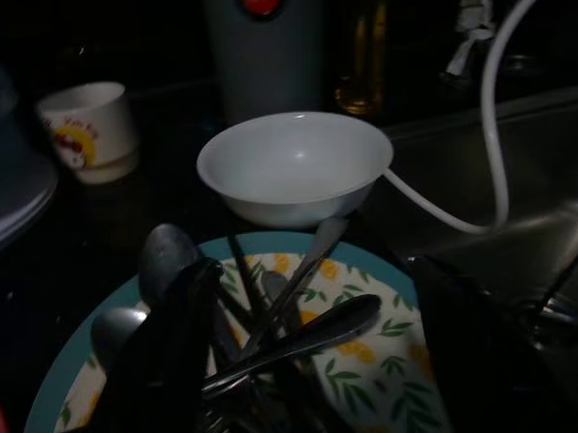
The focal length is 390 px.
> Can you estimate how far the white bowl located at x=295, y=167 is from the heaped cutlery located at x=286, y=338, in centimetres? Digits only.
20.8
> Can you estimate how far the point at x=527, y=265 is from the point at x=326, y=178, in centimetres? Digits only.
37.5
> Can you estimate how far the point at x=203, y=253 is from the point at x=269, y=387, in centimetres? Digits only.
11.2
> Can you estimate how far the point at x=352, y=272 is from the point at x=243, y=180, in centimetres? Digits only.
14.7
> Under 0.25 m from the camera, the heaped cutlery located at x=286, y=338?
Yes
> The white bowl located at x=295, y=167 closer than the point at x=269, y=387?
No
